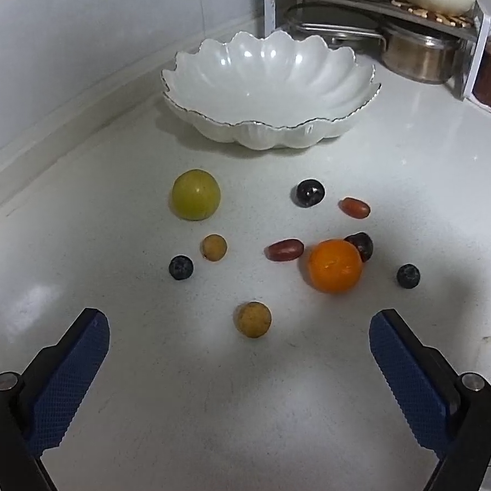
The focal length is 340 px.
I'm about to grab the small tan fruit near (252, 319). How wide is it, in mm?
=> 29 millimetres.
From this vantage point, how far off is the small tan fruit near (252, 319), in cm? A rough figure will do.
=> 24 centimetres.
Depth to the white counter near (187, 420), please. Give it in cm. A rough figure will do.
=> 21 centimetres.
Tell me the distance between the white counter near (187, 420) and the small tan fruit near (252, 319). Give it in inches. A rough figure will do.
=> 4 inches.
